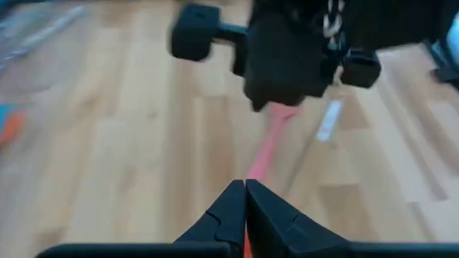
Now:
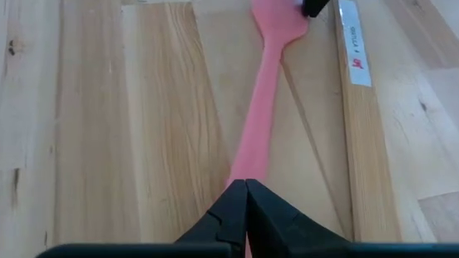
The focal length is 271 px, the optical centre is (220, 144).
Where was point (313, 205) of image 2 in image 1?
[270, 184]
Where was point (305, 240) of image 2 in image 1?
on the gripper
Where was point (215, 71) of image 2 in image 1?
[235, 128]
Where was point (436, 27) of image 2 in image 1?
[355, 108]
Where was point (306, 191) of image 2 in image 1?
[267, 178]
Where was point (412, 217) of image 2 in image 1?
[315, 193]
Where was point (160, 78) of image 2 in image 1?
[211, 130]
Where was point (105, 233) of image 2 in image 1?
[186, 186]
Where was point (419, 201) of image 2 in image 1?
[320, 187]
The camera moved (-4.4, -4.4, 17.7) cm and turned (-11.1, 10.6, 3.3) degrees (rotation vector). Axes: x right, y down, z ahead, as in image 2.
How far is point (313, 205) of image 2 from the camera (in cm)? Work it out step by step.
In image 1: (270, 184)
Lens distortion: small
Without the rotation = (270, 184) rotated by (11.1, -10.6, -3.3) degrees = (220, 129)
Parallax in x = 220 − 313 = -93 px
Pixels from centre = 220 − 220 = 0 px
Depth = (focal length × move right − pixels from centre × move ahead) / parallax = (271 × (-4.4) − 0 × 17.7) / (-93) = (-1192.4 − 0) / (-93) = -1192.4 / (-93) = 12.8 cm
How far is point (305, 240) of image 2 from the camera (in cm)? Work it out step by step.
In image 1: it moves with the camera, so can't triangulate
Depth by eye ≈ 5.9 cm
